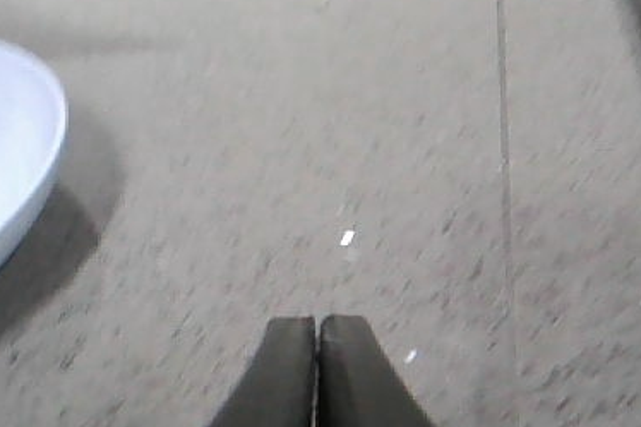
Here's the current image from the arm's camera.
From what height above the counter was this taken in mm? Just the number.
156

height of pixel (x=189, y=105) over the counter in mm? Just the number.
0

